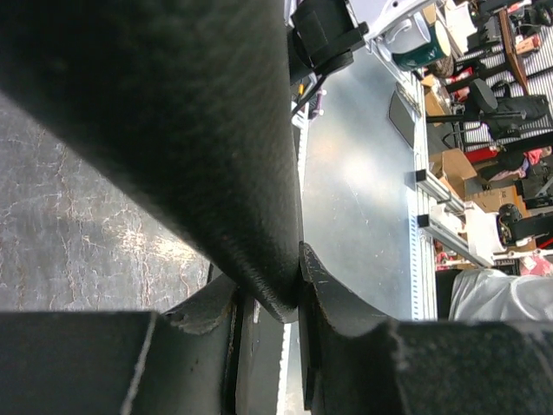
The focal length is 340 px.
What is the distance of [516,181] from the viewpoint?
4.060m

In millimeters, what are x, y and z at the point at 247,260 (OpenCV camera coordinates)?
(-7, 12, 79)

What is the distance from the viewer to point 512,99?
270.8 cm

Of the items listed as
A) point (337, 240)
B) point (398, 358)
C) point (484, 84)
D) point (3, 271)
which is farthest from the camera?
point (484, 84)

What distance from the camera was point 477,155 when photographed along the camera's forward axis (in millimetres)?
3922

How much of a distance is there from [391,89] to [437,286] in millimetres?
575

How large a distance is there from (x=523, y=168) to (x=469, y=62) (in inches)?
67.69

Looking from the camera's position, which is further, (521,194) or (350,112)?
(521,194)

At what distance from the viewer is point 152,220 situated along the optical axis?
331 millimetres

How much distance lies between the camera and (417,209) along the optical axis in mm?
772

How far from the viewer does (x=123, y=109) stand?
40 mm

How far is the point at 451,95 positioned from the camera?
3004mm

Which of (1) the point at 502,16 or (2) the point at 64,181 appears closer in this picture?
(2) the point at 64,181

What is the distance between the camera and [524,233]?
0.867 meters

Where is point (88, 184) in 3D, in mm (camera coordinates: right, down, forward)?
(-164, -20, 297)

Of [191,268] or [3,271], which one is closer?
[3,271]

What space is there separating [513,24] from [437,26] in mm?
3065

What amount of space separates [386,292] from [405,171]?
11.70 inches

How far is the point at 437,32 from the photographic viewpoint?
766 mm

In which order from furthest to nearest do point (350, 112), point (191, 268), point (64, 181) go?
1. point (350, 112)
2. point (191, 268)
3. point (64, 181)

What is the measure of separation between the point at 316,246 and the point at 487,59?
3.553 meters

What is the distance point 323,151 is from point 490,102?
2.086 metres

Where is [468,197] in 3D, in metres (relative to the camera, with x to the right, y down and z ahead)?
(1.869, -0.097, 3.269)
